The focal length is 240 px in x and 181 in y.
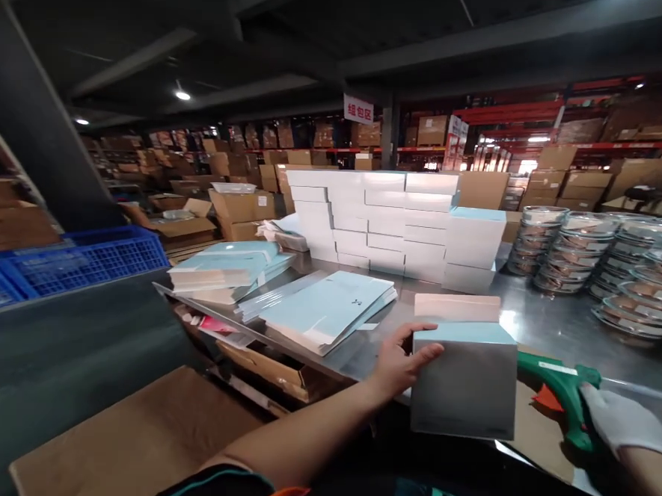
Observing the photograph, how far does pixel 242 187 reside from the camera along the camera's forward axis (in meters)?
3.120

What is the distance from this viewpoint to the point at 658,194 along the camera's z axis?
4.559ft

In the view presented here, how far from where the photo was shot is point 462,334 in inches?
12.29

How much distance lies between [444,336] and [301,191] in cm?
75.6

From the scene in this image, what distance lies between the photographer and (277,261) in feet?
3.017

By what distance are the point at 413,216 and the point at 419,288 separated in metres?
0.387

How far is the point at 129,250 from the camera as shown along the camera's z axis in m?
2.616

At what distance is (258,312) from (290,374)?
15.73 inches

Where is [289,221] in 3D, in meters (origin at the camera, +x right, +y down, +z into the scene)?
(-0.196, -0.178, 1.261)

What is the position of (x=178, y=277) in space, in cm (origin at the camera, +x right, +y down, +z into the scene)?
(-41.3, 10.9, 77.3)

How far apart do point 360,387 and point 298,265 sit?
3.006 ft

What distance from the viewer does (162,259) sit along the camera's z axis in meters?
2.888

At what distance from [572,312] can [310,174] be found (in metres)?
1.017

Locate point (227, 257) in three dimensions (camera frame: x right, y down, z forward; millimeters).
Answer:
(-305, 37, 815)

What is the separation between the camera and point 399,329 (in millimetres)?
345

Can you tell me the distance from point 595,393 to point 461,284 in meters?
0.420

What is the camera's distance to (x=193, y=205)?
342.5cm

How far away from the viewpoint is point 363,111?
4554 millimetres
